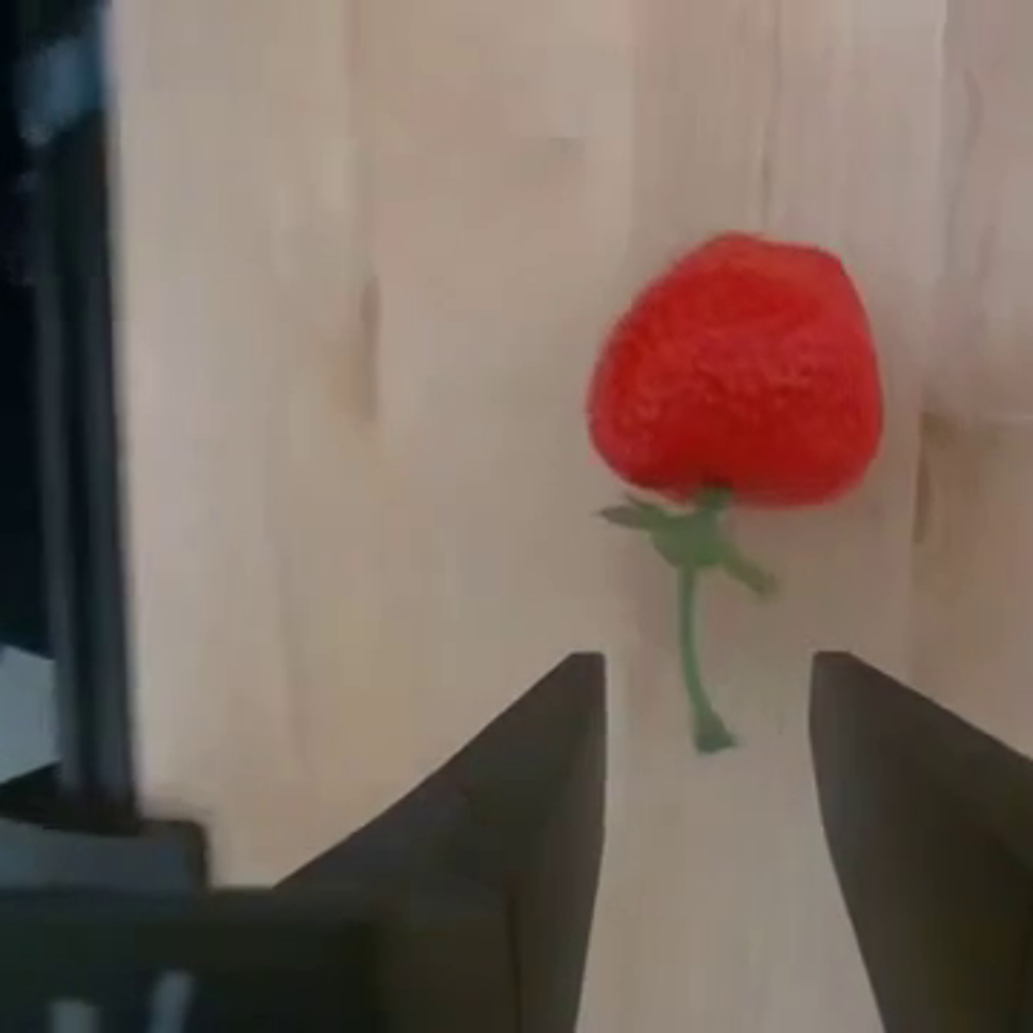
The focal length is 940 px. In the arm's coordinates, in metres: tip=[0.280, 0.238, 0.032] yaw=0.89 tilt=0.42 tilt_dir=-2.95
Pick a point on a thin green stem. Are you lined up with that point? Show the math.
Thin green stem: at (690, 624)
Where the gripper would land: (788, 616)
Offset right in the image ≈ -0.016 m
Offset up in the image ≈ -0.003 m
Image right, in the arm's axes = (cos(yaw), sin(yaw)) = (cos(0.89), sin(0.89)) = (0.629, 0.777)
Image up, in the arm's axes = (-sin(yaw), cos(yaw)) = (-0.777, 0.629)
Move = offset right × image right + offset up × image up = -0.016 × (0.629, 0.777) + (-0.003) × (-0.777, 0.629) = (-0.008, -0.014) m
Target = tip + move = (0.280, 0.238) + (-0.008, -0.014) = (0.272, 0.224) m
Length of the move = √((-0.008)² + (-0.014)²) = 0.016 m
Lined up (within 0.02 m)? 0.016 < 0.02, so yes
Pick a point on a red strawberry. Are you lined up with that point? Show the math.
Red strawberry: at (738, 374)
Where the gripper would land: (788, 616)
Offset right in the image ≈ -0.002 m
Offset up in the image ≈ 0.036 m
Image right, in the arm's axes = (cos(yaw), sin(yaw)) = (cos(0.89), sin(0.89)) = (0.629, 0.777)
Image up, in the arm's axes = (-sin(yaw), cos(yaw)) = (-0.777, 0.629)
Move = offset right × image right + offset up × image up = -0.002 × (0.629, 0.777) + 0.036 × (-0.777, 0.629) = (-0.029, 0.021) m
Target = tip + move = (0.280, 0.238) + (-0.029, 0.021) = (0.251, 0.259) m
Length of the move = √((-0.029)² + 0.021²) = 0.036 m
Lined up (within 0.02 m)? 0.036 ≥ 0.02, so no
